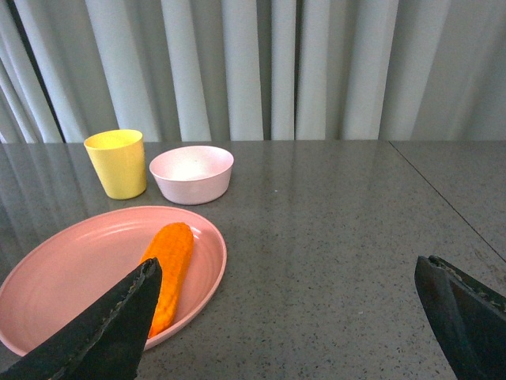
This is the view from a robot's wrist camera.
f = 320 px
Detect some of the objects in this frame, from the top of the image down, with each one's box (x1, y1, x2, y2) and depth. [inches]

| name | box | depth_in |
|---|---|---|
| white curtain | [0, 0, 506, 142] | 23.5 |
| yellow cup | [84, 130, 147, 200] | 16.2 |
| pink bowl | [149, 146, 234, 205] | 20.3 |
| pink plate | [0, 206, 227, 355] | 12.4 |
| orange carrot | [140, 222, 194, 338] | 12.0 |

